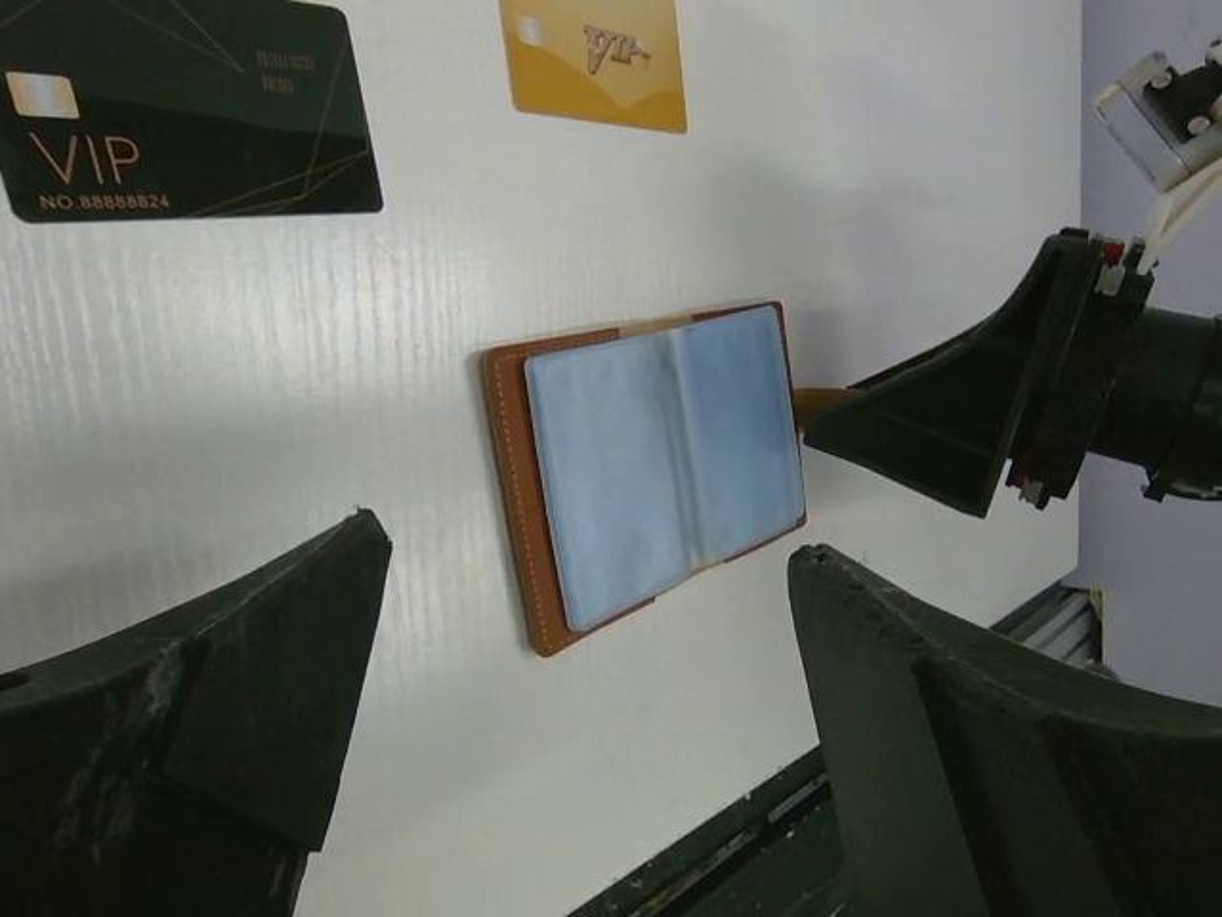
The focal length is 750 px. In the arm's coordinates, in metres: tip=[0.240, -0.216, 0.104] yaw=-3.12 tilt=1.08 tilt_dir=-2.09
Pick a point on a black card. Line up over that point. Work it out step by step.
Black card: at (149, 109)
Spot straight below the gripper: (375, 530)
Gap right in the image ≈ -0.057 m
Gap up in the image ≈ 0.101 m
Image right, in the arm's axes = (cos(yaw), sin(yaw)) = (cos(-3.12), sin(-3.12)) = (-1.000, -0.022)
Image up, in the arm's axes = (-sin(yaw), cos(yaw)) = (0.022, -1.000)
Move = gap right × image right + gap up × image up = -0.057 × (-1.000, -0.022) + 0.101 × (0.022, -1.000) = (0.059, -0.100) m
New position = tip + move = (0.240, -0.216) + (0.059, -0.100) = (0.299, -0.316) m
Length of the move = √(0.059² + (-0.100)²) = 0.116 m
Already lined up (within 0.02 m)? 0.116 ≥ 0.02, so no
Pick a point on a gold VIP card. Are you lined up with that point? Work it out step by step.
Gold VIP card: at (587, 58)
Spot straight below the gripper: (375, 530)
Gap right in the image ≈ 0.075 m
Gap up in the image ≈ 0.159 m
Image right, in the arm's axes = (cos(yaw), sin(yaw)) = (cos(-3.12), sin(-3.12)) = (-1.000, -0.022)
Image up, in the arm's axes = (-sin(yaw), cos(yaw)) = (0.022, -1.000)
Move = gap right × image right + gap up × image up = 0.075 × (-1.000, -0.022) + 0.159 × (0.022, -1.000) = (-0.072, -0.161) m
New position = tip + move = (0.240, -0.216) + (-0.072, -0.161) = (0.168, -0.377) m
Length of the move = √((-0.072)² + (-0.161)²) = 0.176 m
Lined up (within 0.02 m)? 0.176 ≥ 0.02, so no
